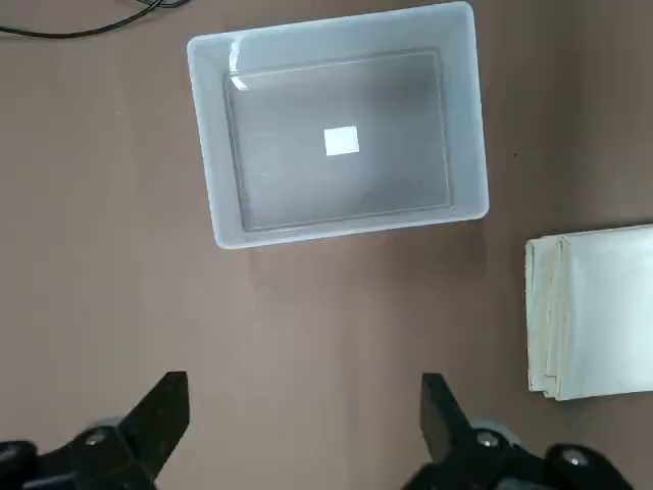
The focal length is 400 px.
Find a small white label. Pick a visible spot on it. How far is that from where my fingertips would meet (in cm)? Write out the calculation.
Where the fingertips would meet: at (307, 379), depth ≈ 15.6 cm
Small white label: at (341, 140), depth ≈ 55.3 cm
Forward = object depth - fingertip depth = 55.3 - 15.6 = 39.7 cm
Right of the fingertips ≈ 2.6 cm
Down from the fingertips ≈ -20.5 cm
Total distance = √(forward² + right² + down²) = √(39.7² + 2.6² + (-20.5)²) = 44.8 cm
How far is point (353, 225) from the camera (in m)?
0.507
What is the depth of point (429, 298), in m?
0.573
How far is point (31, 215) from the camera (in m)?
0.564
